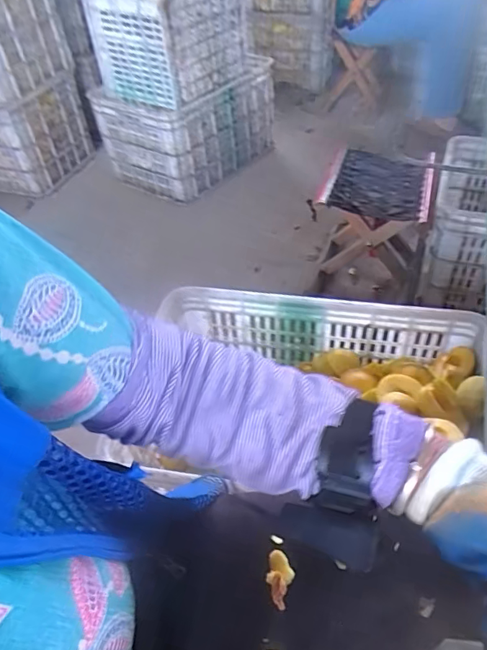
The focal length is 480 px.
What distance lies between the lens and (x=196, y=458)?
340 millimetres

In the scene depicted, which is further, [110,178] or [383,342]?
[110,178]

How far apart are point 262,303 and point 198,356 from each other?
486mm

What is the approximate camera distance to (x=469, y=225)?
3.178ft

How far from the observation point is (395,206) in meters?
1.059

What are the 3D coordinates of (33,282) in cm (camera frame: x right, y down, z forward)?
(-10.4, -2.0, 25.3)

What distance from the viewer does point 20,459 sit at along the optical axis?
0.224 meters

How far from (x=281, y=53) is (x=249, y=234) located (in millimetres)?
1041

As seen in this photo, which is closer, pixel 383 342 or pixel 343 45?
pixel 383 342

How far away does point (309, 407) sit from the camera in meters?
0.305

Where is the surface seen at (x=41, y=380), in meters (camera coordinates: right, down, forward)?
(-0.104, 0.030, 0.255)

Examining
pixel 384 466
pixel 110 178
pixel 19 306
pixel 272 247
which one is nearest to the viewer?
pixel 19 306

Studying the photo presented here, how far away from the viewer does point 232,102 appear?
1.566 metres

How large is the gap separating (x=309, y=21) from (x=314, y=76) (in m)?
0.191

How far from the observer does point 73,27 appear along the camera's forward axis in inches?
66.45

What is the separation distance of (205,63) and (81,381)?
4.628ft

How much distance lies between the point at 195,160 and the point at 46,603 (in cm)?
144.7

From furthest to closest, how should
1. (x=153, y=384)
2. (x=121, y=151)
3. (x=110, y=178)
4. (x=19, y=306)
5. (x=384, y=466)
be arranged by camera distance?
(x=110, y=178)
(x=121, y=151)
(x=153, y=384)
(x=384, y=466)
(x=19, y=306)

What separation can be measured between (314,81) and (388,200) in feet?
4.092

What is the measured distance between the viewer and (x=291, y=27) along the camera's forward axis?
6.730 ft

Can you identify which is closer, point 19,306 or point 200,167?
point 19,306

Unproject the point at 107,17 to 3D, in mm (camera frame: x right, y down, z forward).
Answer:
(-348, -791, 1383)

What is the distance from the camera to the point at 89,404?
292 mm
